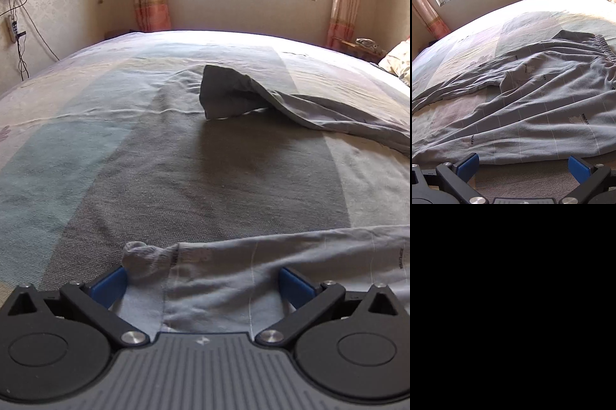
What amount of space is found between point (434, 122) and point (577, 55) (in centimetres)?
39.4

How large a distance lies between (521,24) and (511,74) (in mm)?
425

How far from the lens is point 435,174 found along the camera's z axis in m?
0.079

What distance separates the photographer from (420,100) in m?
0.521

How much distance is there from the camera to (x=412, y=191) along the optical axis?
51 millimetres

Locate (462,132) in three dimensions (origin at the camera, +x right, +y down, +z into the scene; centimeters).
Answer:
(-10.3, 5.7, 29.4)

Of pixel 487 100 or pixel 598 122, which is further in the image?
pixel 487 100

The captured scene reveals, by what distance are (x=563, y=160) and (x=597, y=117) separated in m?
0.087

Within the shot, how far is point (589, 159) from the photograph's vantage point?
0.588ft

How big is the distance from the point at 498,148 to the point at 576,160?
0.496 ft

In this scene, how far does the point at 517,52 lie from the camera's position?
429 mm

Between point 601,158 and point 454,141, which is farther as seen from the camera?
point 454,141

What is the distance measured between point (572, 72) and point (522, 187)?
0.739 ft

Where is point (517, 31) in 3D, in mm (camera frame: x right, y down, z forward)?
(10, -288, 591)

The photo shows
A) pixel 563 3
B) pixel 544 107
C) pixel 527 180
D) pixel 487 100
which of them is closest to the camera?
pixel 527 180

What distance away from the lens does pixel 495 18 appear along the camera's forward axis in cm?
98.0

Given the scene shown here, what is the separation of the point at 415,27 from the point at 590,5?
279.9cm

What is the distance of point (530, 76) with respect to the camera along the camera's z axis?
1.095 ft

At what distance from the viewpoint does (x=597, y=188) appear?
0.197ft

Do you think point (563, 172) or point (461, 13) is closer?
point (563, 172)

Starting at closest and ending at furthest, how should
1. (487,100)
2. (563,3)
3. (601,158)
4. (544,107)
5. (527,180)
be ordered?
(601,158) < (527,180) < (544,107) < (487,100) < (563,3)

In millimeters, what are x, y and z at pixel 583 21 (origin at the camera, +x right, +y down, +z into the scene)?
(237, -291, 462)

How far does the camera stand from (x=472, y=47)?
0.680 m
